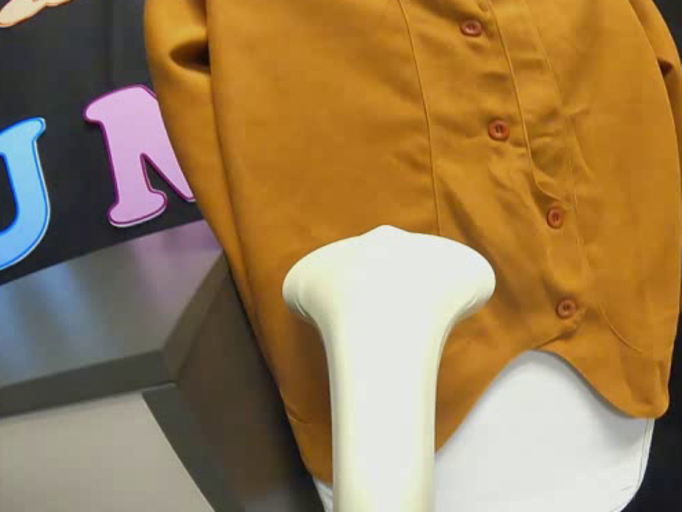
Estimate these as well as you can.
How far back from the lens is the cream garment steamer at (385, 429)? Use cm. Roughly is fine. 12 cm
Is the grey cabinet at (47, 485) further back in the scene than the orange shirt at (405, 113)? Nope
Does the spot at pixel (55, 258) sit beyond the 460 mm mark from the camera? Yep
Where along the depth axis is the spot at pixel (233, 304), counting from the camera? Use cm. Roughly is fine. 29 cm
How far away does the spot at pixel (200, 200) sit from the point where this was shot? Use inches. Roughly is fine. 11 in
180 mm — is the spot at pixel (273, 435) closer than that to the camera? Nope
